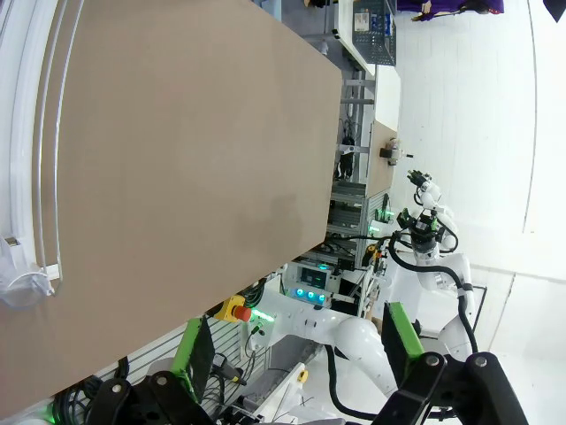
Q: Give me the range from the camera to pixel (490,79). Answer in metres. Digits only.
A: 3.470
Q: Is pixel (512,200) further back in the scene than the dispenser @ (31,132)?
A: yes
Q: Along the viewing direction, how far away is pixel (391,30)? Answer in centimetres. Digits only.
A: 115.1
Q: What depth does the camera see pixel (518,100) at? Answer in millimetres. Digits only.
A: 3320
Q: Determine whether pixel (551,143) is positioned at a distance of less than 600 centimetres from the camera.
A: yes
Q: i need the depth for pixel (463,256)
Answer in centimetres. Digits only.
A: 94.0
